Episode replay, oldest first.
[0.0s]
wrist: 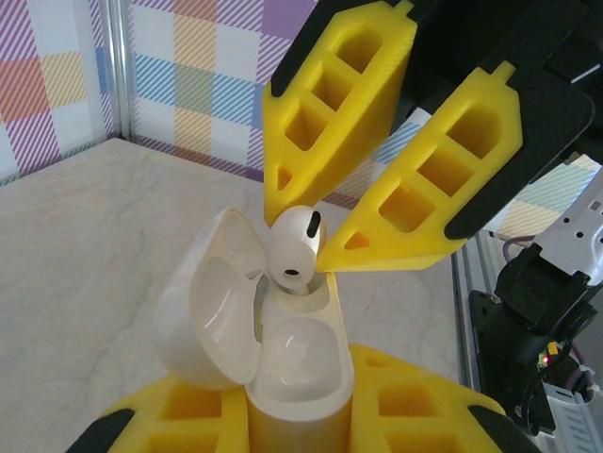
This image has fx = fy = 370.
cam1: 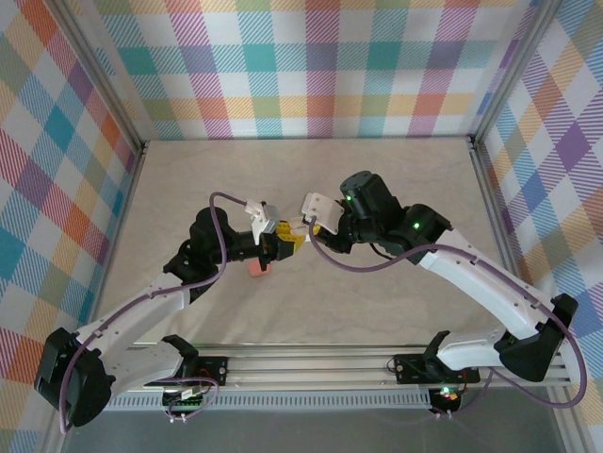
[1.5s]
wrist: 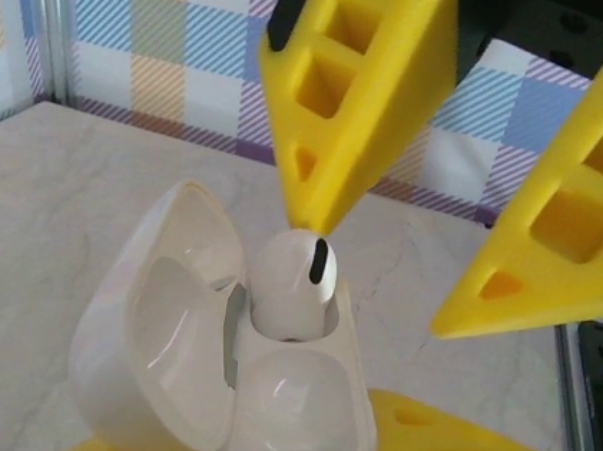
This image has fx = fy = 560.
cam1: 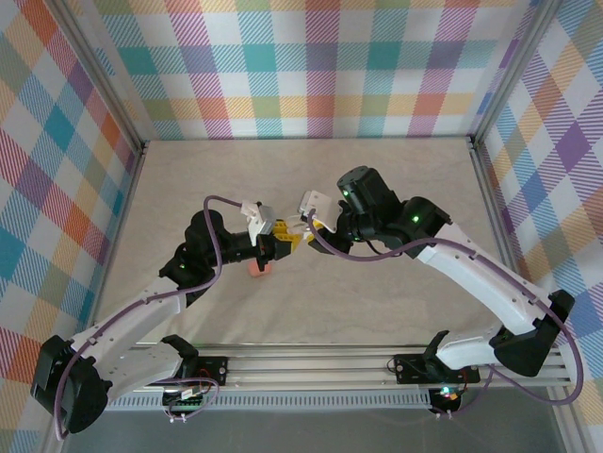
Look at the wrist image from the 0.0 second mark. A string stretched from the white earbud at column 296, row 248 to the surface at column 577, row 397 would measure 0.51 m.
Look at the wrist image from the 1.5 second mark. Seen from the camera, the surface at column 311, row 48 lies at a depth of 0.10 m.
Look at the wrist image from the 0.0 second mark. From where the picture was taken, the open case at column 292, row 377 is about 0.07 m away.
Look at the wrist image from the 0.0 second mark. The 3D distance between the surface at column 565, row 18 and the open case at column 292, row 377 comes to 0.09 m.
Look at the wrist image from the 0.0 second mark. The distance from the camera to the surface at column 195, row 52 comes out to 0.72 m.
